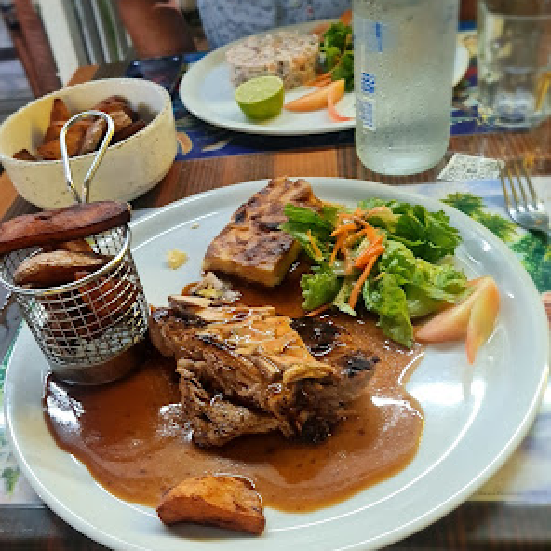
Given the white ceramic bowl and the metal fry basket, the farther one from the lens is the white ceramic bowl.
The breadth of the metal fry basket is about 0.075 m.
The overall length of the metal fry basket works out to 0.159 m.
